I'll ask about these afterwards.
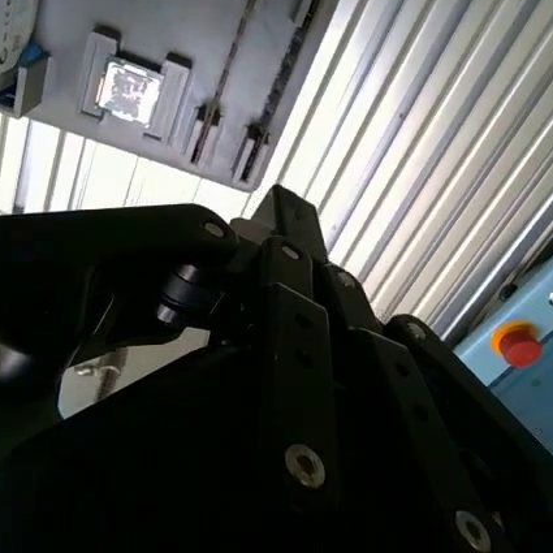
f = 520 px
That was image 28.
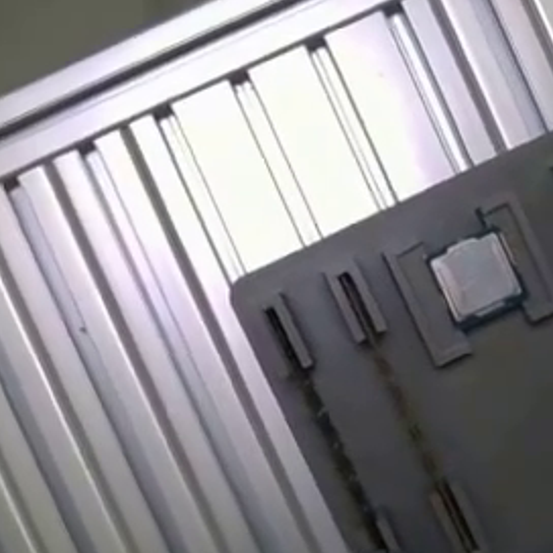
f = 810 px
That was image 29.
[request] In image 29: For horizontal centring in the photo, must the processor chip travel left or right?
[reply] Left
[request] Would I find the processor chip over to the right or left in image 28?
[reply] Left
